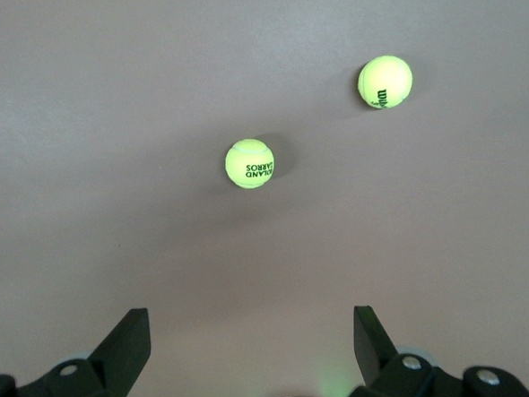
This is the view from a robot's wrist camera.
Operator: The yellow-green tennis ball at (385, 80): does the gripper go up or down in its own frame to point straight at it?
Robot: up
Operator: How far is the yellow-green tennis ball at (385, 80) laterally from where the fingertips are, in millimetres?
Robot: right 151
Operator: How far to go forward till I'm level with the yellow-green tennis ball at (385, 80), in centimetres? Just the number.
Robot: 28.7
